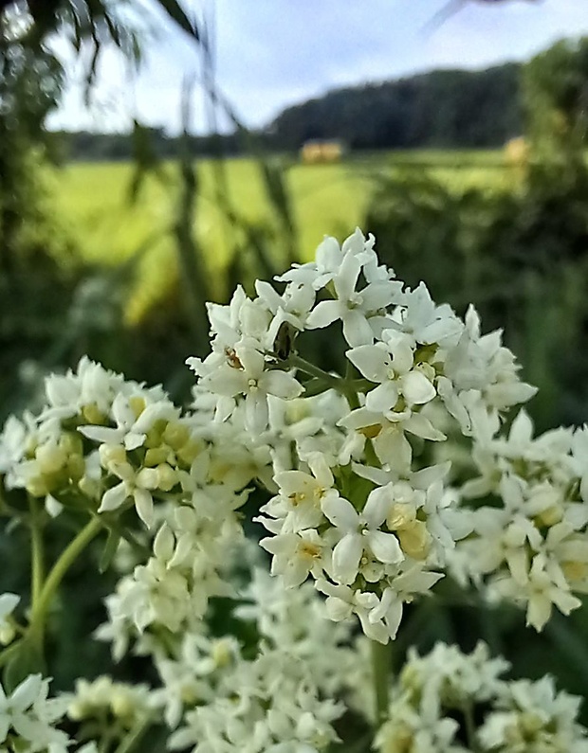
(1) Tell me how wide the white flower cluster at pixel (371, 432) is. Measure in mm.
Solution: 29
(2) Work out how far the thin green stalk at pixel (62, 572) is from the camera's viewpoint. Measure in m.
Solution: 0.120
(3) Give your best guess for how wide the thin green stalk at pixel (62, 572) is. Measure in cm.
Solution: 0.1
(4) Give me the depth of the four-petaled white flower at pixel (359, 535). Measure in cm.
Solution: 10.8
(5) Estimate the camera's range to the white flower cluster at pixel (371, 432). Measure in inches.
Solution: 4.3
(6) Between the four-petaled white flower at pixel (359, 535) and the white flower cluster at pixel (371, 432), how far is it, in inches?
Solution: 0.3
